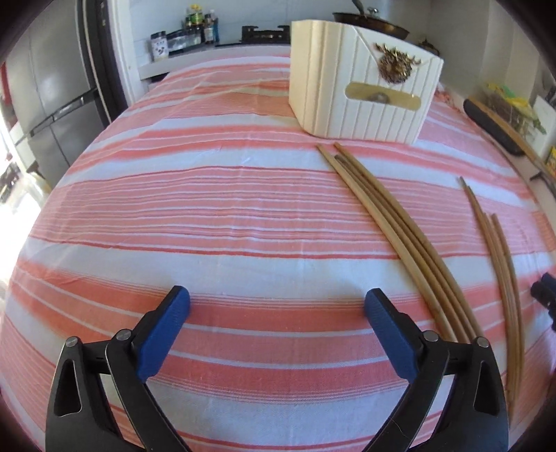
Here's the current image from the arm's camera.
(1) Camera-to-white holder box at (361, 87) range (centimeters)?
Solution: Its depth is about 15.7 centimetres.
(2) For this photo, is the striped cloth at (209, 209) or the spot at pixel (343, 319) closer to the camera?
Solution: Closer: the spot at pixel (343, 319)
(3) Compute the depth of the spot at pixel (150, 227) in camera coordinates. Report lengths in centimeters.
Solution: It's roughly 13.5 centimetres from the lens.
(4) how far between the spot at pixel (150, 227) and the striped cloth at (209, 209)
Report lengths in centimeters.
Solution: 4.6 centimetres
